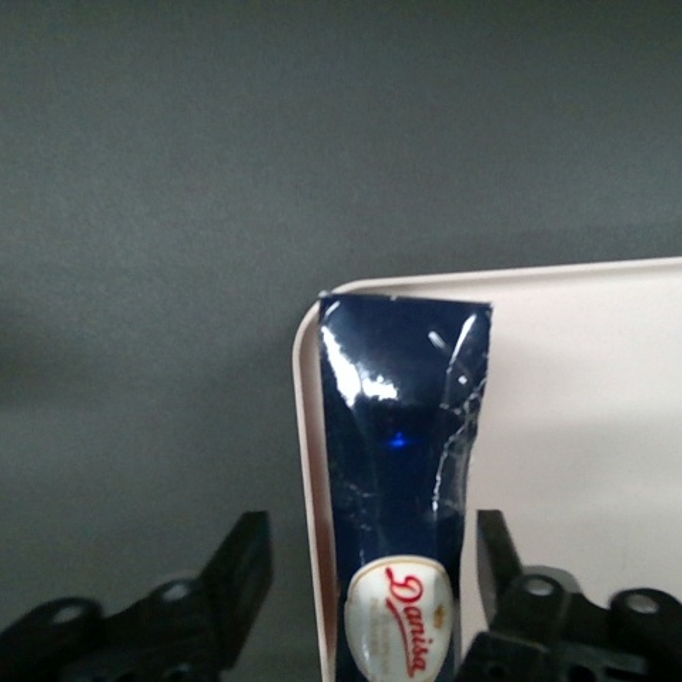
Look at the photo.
Query: In the approach direction, what's the distance between the fingertips and the tray at (659, 426)? Roughly is fine. Use a full sentence.
Result: Along the tool axis, the tray at (659, 426) sits beyond the tool tip by 12 centimetres.
Query: how to center the jaws on the cookie box at (404, 426)? left or right, up or down, how much
Roughly is fine. Use a full sentence.
Result: Along its own axes, the gripper should go toward the cookie box at (404, 426) by 1 centimetre right and 3 centimetres up.
Query: left or right for the tray at (659, 426)
Use a full sentence.
Result: In the photo, the tray at (659, 426) is found to the right of the gripper.
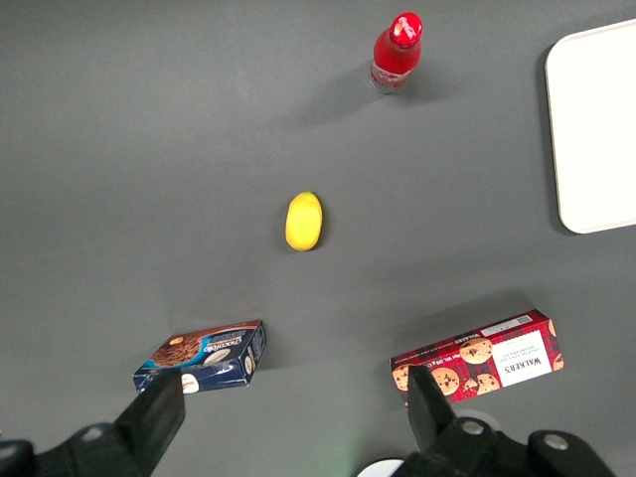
Query: In the approach direction, what's the distance between the fingertips and the cookie box at (204, 356)? Roughly is fine. Use a full sentence.
Result: Along the tool axis, the cookie box at (204, 356) sits beyond the tool tip by 29 centimetres.
Query: left or right for the cookie box at (204, 356)
Use a full sentence.
Result: In the photo, the cookie box at (204, 356) is found to the left of the gripper.
